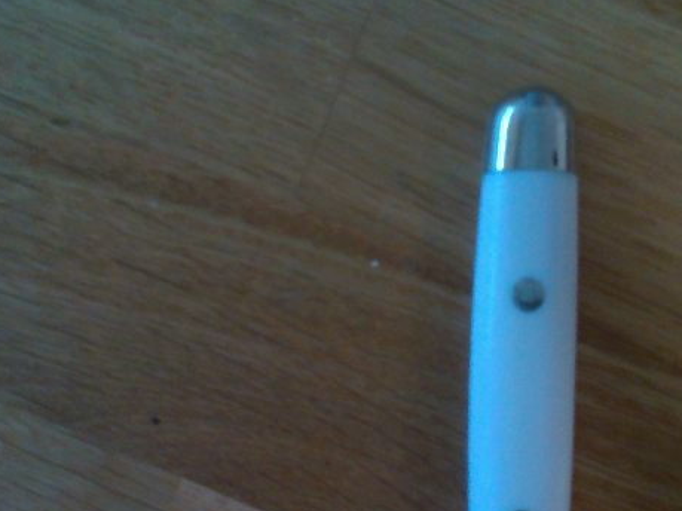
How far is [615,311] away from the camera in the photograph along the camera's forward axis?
0.490 feet

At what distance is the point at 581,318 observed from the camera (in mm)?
149

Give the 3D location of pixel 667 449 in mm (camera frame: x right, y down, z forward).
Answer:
(53, 32, 148)

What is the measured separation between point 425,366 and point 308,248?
0.092 feet

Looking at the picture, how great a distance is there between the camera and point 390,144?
15.3 centimetres

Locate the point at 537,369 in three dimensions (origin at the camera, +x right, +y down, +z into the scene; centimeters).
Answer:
(2.9, 1.7, 13.5)

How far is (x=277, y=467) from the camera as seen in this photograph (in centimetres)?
15.1

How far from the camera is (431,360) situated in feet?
0.49

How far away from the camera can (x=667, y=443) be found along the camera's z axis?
14.8 cm

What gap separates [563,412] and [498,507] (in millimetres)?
17

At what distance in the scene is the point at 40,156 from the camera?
0.512 ft

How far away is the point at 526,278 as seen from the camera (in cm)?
13.7

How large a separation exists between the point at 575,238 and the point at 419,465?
45 millimetres

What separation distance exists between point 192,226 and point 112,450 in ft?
0.13

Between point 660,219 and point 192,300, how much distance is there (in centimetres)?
7.9

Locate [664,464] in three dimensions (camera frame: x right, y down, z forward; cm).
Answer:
(5.3, 3.4, 14.8)

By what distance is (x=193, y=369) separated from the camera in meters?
0.15

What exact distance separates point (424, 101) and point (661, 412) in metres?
0.06
